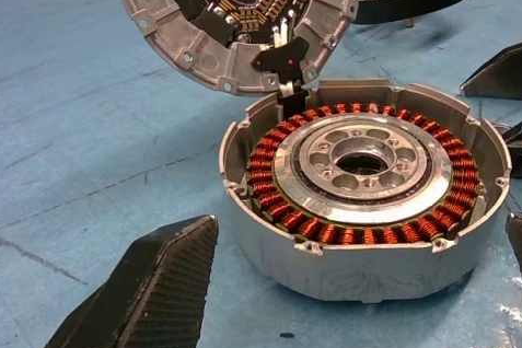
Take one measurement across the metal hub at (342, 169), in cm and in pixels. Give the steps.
True size ≈ 6.0 cm
Endpoints: (274, 169), (451, 169)
Size in the image = 451 − 274 = 177 px
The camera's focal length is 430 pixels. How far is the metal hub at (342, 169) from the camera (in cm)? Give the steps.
Depth = focal length × true size ÷ size in the image = 430 × 6.0 ÷ 177 = 14.6 cm
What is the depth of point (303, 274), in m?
0.120
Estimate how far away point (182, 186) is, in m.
0.178
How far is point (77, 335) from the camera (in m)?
0.059
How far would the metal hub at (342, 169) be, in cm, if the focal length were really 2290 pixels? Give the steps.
Depth = focal length × true size ÷ size in the image = 2290 × 6.0 ÷ 177 = 77.6 cm
